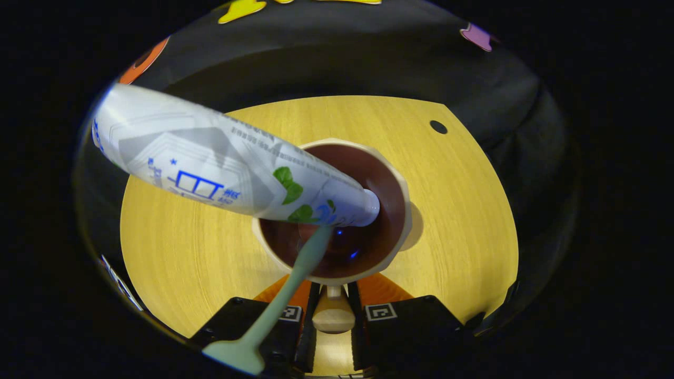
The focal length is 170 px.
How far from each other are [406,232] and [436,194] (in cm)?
24.3

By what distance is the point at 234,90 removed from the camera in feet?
0.870

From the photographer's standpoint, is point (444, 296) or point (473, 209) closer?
point (444, 296)

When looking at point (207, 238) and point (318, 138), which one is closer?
point (207, 238)

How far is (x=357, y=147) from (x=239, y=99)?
1.301 ft

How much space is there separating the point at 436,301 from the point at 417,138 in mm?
369

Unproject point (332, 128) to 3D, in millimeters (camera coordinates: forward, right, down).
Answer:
(330, -5, -154)

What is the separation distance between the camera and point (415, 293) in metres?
0.207

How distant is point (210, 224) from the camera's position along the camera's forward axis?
9.12 inches

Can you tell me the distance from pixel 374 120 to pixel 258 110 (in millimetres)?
289

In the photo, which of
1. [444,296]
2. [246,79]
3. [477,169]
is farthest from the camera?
[477,169]

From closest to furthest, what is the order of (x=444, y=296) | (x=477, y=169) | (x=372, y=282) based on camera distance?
(x=372, y=282), (x=444, y=296), (x=477, y=169)

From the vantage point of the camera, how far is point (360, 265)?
0.097 m

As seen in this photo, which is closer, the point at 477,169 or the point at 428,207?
the point at 428,207

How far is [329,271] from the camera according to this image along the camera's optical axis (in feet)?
0.304

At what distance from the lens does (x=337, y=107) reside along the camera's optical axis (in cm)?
35.8

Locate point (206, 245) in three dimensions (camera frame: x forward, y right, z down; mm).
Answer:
(215, -224, 102)

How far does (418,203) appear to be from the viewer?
268mm

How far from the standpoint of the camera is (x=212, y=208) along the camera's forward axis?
0.243 m

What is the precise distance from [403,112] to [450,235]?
0.352 m

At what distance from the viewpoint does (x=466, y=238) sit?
245 mm

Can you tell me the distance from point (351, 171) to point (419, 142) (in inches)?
11.61

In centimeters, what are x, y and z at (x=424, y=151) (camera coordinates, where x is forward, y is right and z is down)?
(31.9, 19.4, -10.4)
